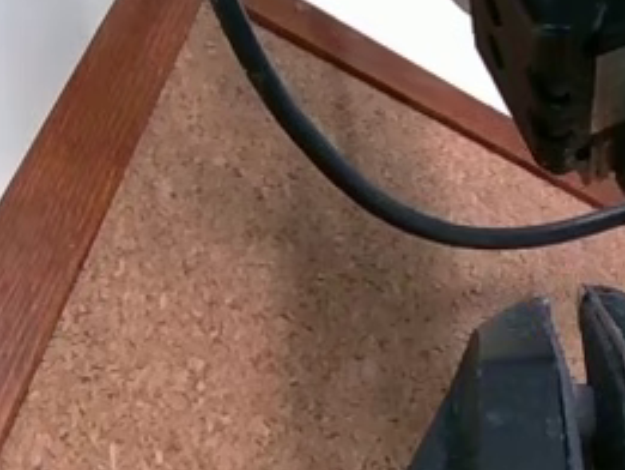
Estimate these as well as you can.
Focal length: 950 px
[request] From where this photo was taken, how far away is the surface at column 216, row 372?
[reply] roughly 17.7 cm
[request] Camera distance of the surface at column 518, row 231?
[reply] roughly 23.7 cm
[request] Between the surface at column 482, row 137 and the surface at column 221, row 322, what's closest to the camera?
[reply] the surface at column 221, row 322
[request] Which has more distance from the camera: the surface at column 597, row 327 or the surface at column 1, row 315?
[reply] the surface at column 1, row 315
